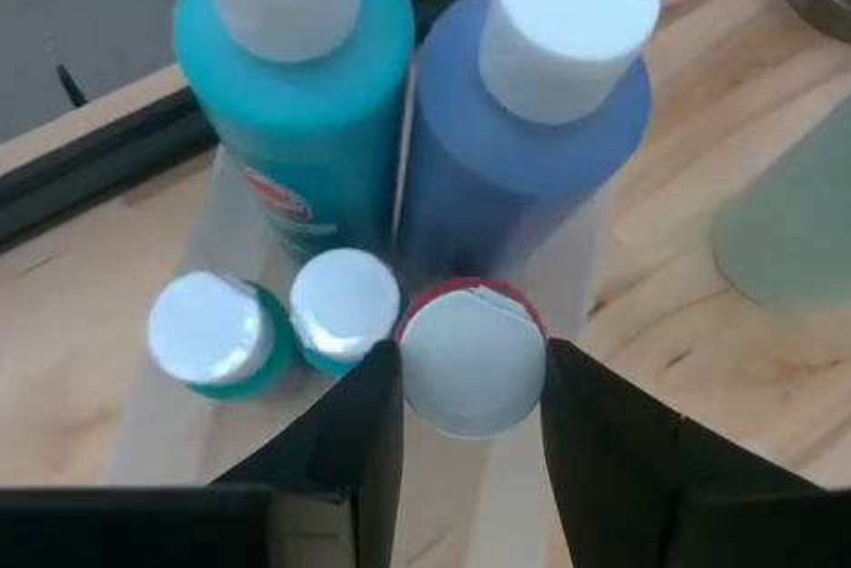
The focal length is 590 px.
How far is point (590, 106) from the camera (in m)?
0.110
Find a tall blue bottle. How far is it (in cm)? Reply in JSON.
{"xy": [533, 106], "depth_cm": 10.8}
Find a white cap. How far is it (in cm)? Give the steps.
Location: (573, 13)
Endpoints: (489, 6), (641, 44)
Apparent span = √((641 - 489)² + (44 - 6)²) = 157 px
True span ≈ 2.6 cm
Distance from the camera = focal length × true span / apparent span = 590 × 2.6 / 157 = 9.8 cm
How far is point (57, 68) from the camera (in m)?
1.177
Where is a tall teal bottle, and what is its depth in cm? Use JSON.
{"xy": [295, 13], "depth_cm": 10.1}
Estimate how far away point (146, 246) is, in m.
0.242
